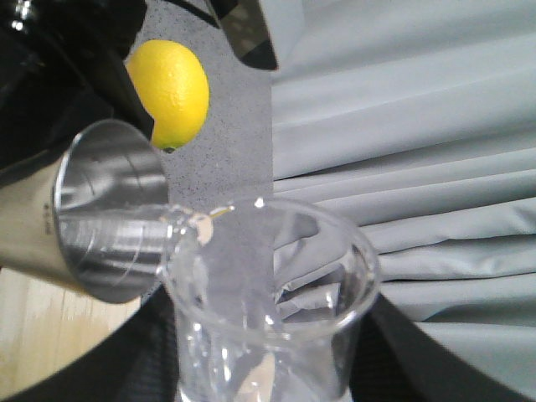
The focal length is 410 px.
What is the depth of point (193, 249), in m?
0.105
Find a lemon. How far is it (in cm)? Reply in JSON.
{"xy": [166, 73], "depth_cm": 29.8}
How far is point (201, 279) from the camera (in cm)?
11.0
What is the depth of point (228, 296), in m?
0.122
